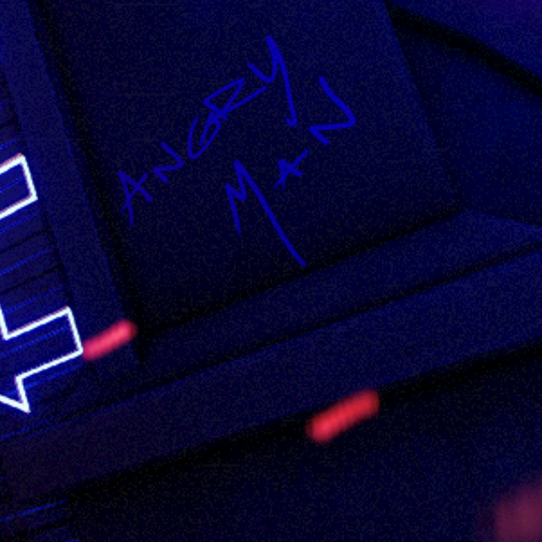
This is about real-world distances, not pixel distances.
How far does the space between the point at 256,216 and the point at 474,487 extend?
2482mm

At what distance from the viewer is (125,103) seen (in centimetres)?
508

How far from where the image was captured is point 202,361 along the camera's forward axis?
13.7 feet

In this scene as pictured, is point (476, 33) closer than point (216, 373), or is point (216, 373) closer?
point (216, 373)

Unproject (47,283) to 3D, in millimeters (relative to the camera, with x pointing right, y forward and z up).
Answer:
(-1990, 4966, -130)

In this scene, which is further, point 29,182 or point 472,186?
point 472,186

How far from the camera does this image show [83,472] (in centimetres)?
391

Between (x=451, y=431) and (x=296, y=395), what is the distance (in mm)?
995

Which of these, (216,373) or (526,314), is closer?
(526,314)

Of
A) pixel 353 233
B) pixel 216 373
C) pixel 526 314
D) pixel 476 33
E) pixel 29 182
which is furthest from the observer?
pixel 476 33

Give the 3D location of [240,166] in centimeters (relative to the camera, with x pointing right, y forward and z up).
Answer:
(-27, 474, 77)

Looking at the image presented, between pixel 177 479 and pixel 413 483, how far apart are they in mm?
1657

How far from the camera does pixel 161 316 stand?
472cm

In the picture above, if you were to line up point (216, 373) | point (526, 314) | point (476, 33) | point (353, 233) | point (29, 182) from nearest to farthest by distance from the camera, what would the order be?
point (526, 314) → point (216, 373) → point (353, 233) → point (29, 182) → point (476, 33)

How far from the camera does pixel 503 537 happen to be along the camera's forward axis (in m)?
3.48

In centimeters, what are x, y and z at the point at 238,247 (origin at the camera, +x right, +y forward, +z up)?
(-28, 464, 15)

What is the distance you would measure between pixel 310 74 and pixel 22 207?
269 centimetres

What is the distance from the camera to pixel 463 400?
12.0 ft

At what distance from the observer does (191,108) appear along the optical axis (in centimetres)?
492

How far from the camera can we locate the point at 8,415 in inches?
192

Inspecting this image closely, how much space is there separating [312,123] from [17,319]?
118 inches

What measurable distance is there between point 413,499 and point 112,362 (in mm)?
2453

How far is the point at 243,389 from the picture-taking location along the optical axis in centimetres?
372
